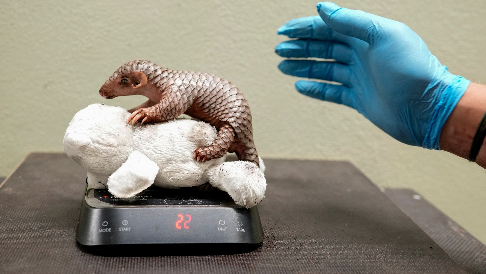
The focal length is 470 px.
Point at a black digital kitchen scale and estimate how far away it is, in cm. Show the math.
Position in the image: (167, 223)
Opposite edges: (79, 221), (261, 224)
Size in the image = sqrt((261 - 79)^2 + (224 - 221)^2) = 182 px
Actual size ≈ 15.0 cm
Depth = focal length * actual size / size in the image = 470 * 15.0 / 182 = 38.7 cm
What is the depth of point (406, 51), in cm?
46.3
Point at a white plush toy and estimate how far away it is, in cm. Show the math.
Position in the image: (154, 156)
Opposite edges: (65, 134), (265, 181)
Size in the image = sqrt((265 - 65)^2 + (181 - 134)^2) = 205 px
Actual size ≈ 17.6 cm
Depth = focal length * actual size / size in the image = 470 * 17.6 / 205 = 40.4 cm
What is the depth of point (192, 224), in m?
0.385
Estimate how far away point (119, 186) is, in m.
0.381
